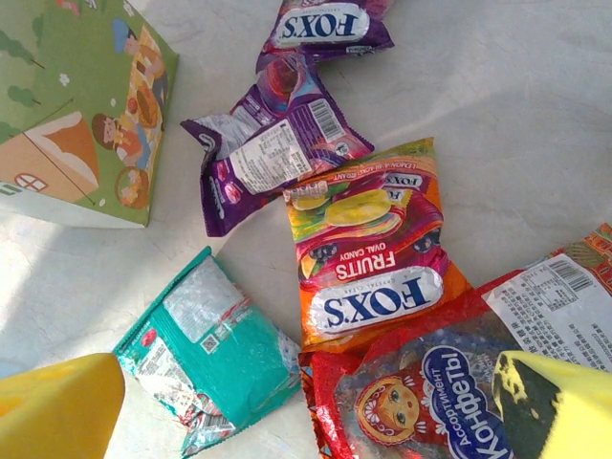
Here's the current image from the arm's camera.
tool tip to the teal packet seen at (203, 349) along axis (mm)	159
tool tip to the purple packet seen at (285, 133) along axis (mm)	241
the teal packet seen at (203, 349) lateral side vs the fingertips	left
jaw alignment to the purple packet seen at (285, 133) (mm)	16 left, then 9 up
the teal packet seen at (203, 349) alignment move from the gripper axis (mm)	81 left, then 145 down
